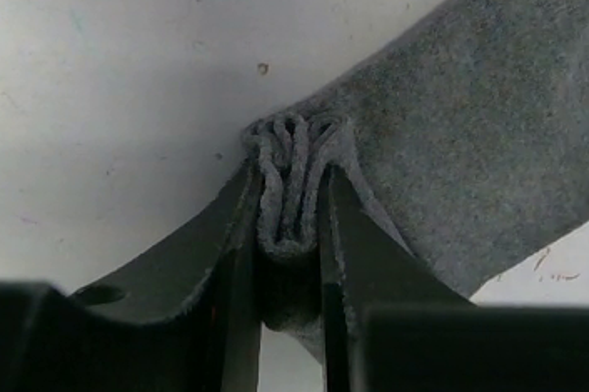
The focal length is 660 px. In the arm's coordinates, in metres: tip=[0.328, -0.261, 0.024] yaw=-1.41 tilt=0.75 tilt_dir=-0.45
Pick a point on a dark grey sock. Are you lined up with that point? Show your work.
Dark grey sock: at (546, 90)
Spot straight below the gripper: (292, 173)
Gap right in the picture ≈ 0.081 m
Gap up in the picture ≈ 0.008 m
Picture right, in the arm's axes = (cos(yaw), sin(yaw)) = (cos(-1.41), sin(-1.41)) = (0.160, -0.987)
Picture up, in the arm's axes = (-sin(yaw), cos(yaw)) = (0.987, 0.160)
Move = gap right · picture right + gap up · picture up = 0.081 · (0.160, -0.987) + 0.008 · (0.987, 0.160) = (0.021, -0.079) m
Goal = tip + move = (0.328, -0.261) + (0.021, -0.079) = (0.349, -0.340) m
Distance to move = √(0.021² + (-0.079)²) = 0.082 m
Lined up (within 0.02 m)? 0.082 ≥ 0.02, so no
